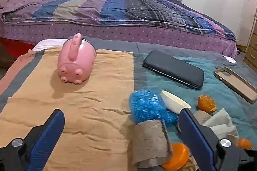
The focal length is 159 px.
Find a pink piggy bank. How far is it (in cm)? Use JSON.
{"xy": [76, 62], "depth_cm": 28.4}
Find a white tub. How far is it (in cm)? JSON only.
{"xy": [174, 102], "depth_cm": 23.8}
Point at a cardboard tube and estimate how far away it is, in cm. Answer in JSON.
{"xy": [150, 145], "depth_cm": 16.6}
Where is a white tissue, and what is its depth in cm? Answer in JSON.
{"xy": [220, 123], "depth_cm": 19.7}
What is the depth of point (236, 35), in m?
2.186
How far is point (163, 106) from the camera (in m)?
0.230
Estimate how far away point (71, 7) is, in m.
0.979
